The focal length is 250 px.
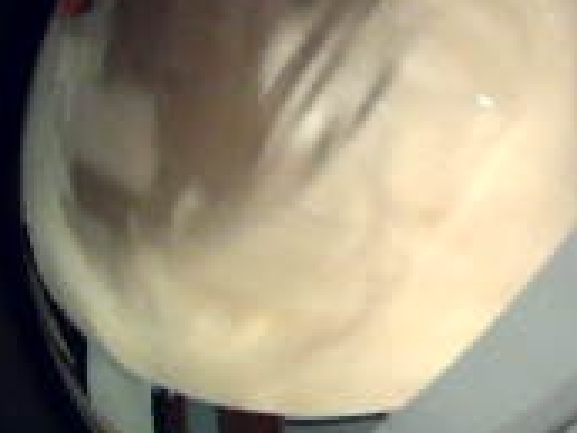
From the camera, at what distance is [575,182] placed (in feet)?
0.275

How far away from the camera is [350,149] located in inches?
3.75

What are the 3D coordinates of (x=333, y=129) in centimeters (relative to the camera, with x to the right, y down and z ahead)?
(1.4, -3.1, 9.2)

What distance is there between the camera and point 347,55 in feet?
0.253

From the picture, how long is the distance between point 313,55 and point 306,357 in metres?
0.179

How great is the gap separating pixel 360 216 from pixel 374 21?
0.253 ft

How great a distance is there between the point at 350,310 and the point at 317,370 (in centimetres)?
7.9

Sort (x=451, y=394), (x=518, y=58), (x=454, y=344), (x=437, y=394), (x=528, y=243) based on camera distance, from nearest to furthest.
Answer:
(x=518, y=58)
(x=528, y=243)
(x=454, y=344)
(x=451, y=394)
(x=437, y=394)

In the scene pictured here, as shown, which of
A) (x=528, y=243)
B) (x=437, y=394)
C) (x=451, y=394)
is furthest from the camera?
(x=437, y=394)

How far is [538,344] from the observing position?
0.378m

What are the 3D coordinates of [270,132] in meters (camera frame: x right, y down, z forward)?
(-0.008, -0.028, 0.096)

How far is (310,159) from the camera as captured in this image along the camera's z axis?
0.327 feet

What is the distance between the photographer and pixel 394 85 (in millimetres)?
79

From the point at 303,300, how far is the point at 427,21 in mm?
141

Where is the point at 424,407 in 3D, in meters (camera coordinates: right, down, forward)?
(0.362, 0.728, 0.755)

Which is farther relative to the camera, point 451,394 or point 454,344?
point 451,394

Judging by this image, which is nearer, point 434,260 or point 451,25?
point 451,25

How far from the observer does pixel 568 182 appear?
85 millimetres

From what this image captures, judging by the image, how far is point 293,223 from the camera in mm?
117

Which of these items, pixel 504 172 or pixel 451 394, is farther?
pixel 451 394

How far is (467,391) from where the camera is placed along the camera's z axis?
1.888 ft

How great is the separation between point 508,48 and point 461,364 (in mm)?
873

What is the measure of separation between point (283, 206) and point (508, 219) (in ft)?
0.395
